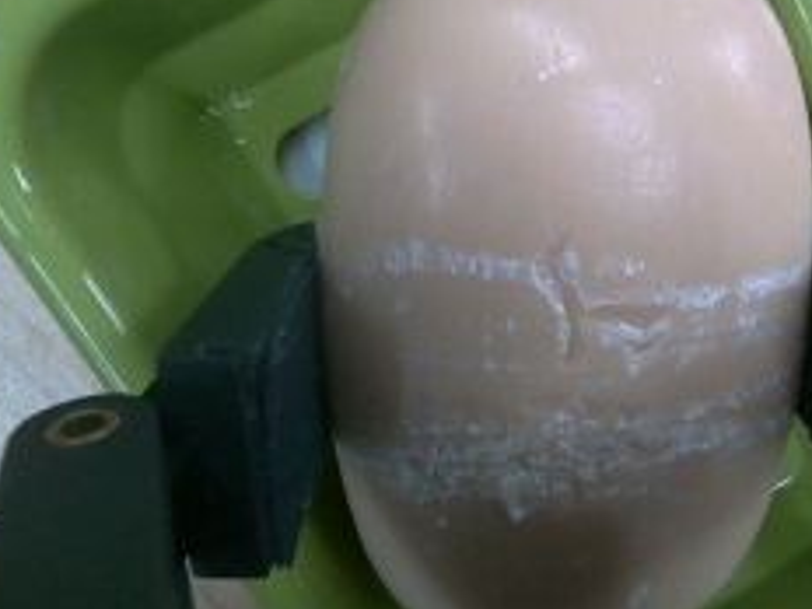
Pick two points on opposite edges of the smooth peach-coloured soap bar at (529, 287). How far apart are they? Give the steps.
Actual size ≈ 5.2 cm
Edge pixels: (323, 287), (806, 287)
Apparent size = 806 - 323 = 483 px
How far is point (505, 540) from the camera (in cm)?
8.0
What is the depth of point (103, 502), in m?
0.057
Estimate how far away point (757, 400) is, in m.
0.080
